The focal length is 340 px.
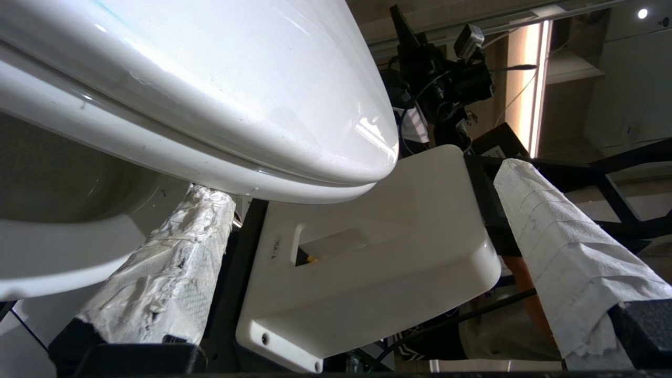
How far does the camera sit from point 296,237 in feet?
1.29

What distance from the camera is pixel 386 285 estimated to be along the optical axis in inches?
11.62

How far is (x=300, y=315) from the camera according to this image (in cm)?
32.7

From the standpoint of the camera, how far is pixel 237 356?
0.34 metres

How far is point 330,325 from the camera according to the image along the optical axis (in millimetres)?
335

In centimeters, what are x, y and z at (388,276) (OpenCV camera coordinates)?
(4.7, 7.2, 29.4)

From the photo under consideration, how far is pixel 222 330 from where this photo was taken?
0.34 meters

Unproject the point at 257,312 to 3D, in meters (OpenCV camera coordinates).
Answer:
(-0.075, 0.117, 0.339)

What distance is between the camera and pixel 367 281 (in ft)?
0.99

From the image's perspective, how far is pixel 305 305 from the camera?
12.60 inches

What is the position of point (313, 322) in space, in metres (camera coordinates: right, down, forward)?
(-0.019, 0.125, 0.332)

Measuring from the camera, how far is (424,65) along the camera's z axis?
65.3 centimetres
